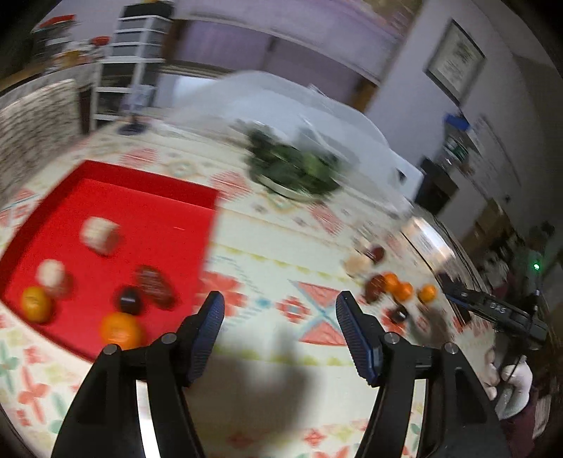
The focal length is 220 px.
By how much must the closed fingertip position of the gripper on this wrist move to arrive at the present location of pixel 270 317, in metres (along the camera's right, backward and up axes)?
(-0.010, -0.081, -0.047)

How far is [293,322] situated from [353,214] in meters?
0.317

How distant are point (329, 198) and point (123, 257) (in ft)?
1.334

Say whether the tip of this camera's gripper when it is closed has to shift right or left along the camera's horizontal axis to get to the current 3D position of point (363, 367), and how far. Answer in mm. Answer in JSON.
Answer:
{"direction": "right", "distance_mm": 32}

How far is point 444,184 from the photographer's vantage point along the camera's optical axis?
132.8 cm

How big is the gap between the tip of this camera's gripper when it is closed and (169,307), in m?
0.106

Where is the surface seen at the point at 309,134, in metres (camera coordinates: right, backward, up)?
(0.082, -0.557, 0.292)

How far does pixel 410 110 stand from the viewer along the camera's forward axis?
119.8 cm

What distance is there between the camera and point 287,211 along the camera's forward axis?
363 millimetres

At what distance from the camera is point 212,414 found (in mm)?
122

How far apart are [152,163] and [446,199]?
6.468ft

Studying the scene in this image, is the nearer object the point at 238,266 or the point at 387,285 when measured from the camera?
the point at 238,266

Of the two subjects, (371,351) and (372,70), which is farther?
(372,70)

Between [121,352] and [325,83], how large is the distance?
5.612ft

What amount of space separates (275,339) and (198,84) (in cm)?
97.8

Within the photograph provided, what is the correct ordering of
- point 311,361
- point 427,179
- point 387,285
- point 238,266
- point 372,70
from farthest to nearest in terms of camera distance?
point 427,179 > point 372,70 > point 387,285 > point 238,266 > point 311,361

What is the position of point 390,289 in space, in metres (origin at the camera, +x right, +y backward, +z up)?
(0.169, -0.297, -0.079)

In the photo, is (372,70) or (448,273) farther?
(372,70)

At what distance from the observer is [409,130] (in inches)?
51.55

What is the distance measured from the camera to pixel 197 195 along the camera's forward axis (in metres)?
0.268

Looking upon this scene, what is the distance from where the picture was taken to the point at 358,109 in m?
1.287

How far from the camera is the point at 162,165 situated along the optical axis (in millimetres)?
321

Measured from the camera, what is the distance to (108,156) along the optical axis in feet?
0.919

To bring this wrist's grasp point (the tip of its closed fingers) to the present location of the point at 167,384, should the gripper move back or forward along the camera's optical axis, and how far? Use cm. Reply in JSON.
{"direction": "back", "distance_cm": 8.2}

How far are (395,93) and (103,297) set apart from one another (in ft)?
5.762

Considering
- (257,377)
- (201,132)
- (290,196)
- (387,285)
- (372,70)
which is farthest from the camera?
(372,70)

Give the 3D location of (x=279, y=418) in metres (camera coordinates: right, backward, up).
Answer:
(-0.001, -0.138, -0.155)
